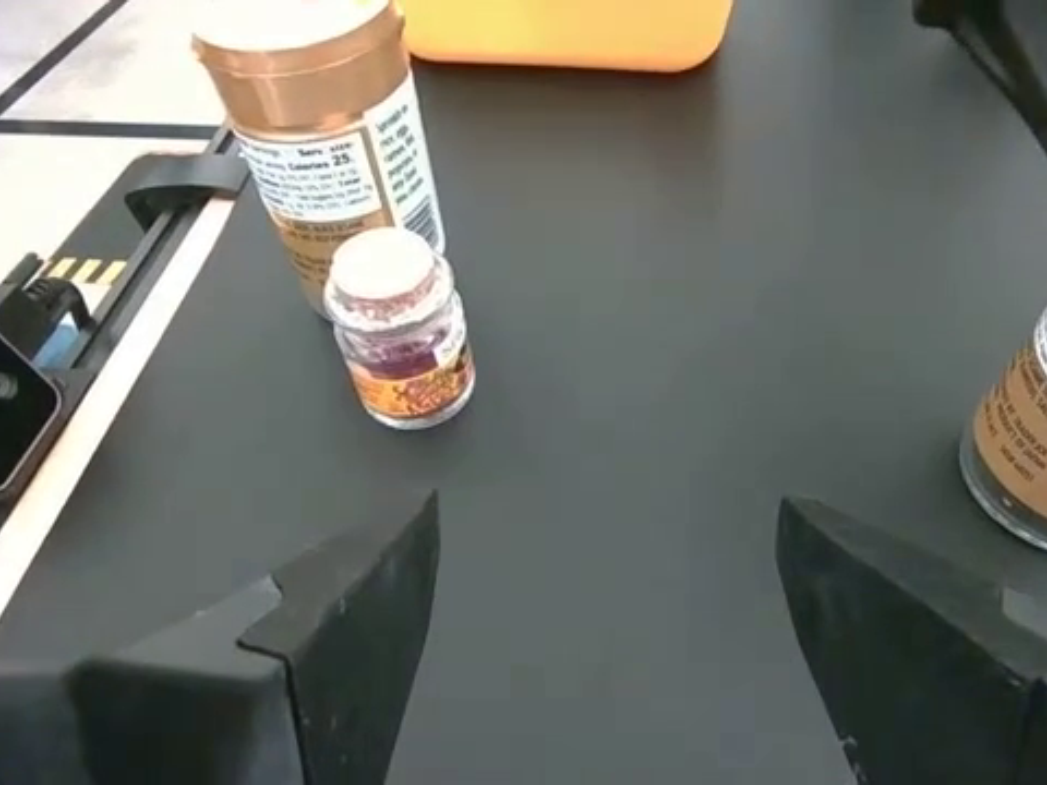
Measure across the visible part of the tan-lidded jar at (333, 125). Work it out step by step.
Physical span ≈ 5.6 cm
Endpoints: (248, 164), (413, 89)
Span in the image = √((413 − 248)² + (164 − 89)²) = 181 px
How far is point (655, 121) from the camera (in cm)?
34.9
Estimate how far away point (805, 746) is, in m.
0.177
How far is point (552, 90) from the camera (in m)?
0.372
